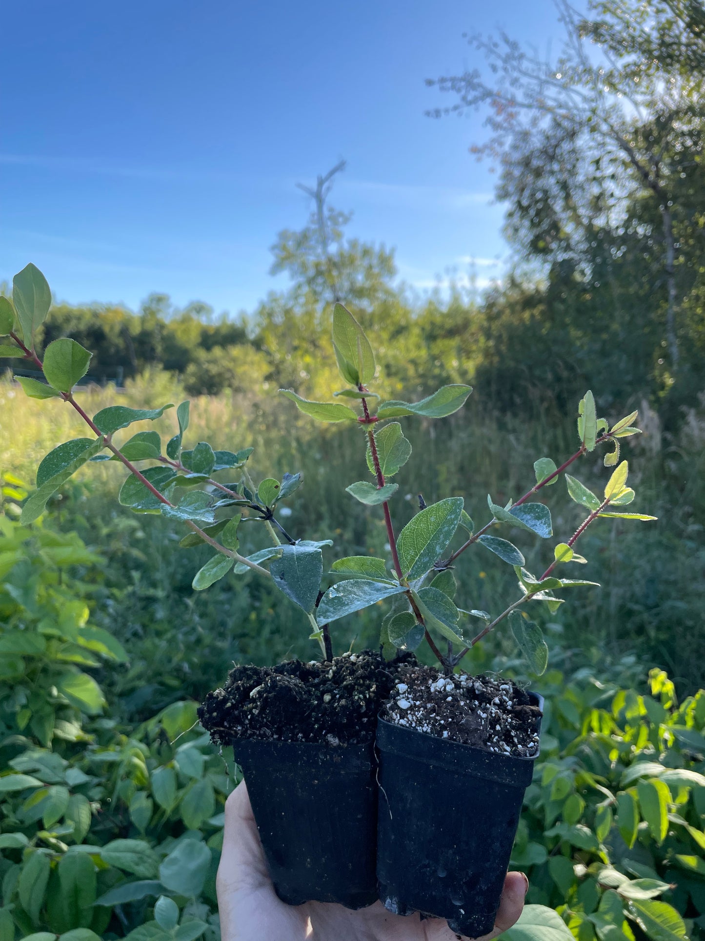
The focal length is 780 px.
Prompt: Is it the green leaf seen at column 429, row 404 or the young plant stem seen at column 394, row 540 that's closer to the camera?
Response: The green leaf

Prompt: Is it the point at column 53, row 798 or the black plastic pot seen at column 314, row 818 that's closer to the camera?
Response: The black plastic pot seen at column 314, row 818

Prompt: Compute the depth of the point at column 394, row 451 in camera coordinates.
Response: 33.0 cm

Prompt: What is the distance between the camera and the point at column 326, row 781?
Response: 33.8 cm

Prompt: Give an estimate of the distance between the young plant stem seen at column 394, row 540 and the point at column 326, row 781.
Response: 10.8 cm

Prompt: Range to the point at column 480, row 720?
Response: 33.0 cm

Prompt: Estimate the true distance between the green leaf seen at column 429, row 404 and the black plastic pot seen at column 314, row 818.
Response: 19.2 cm

